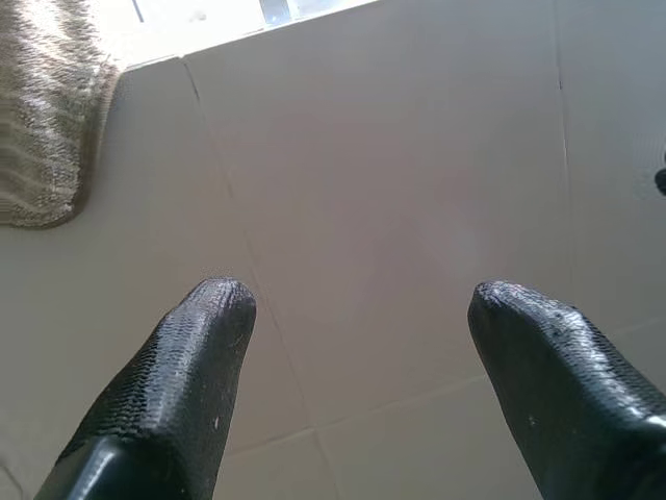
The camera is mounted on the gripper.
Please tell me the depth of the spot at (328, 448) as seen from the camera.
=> Approximately 12.3 in.
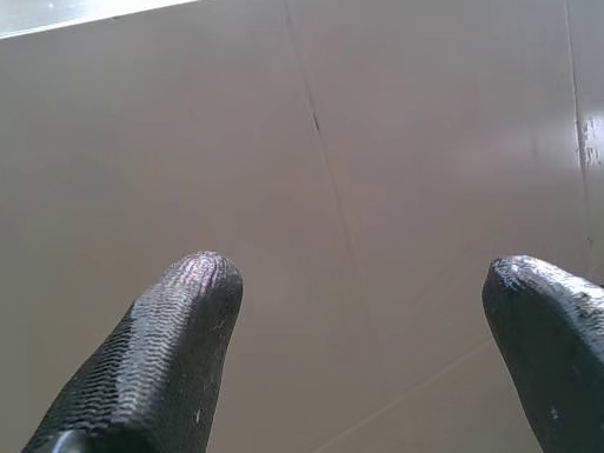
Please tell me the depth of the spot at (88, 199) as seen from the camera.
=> Approximately 8.2 in.
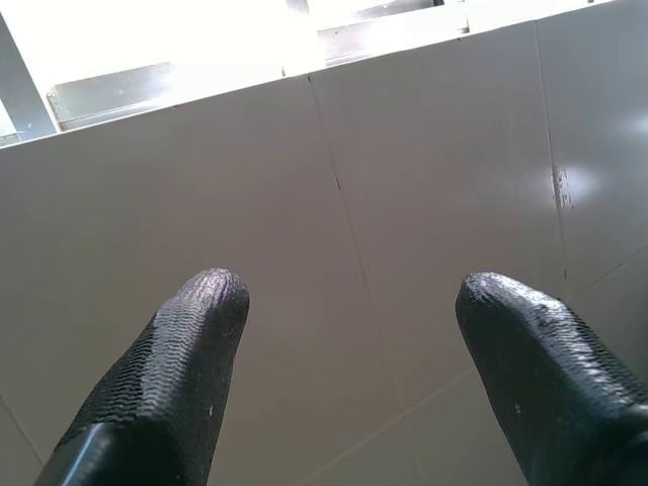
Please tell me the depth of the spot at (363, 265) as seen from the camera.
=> Approximately 10.8 in.
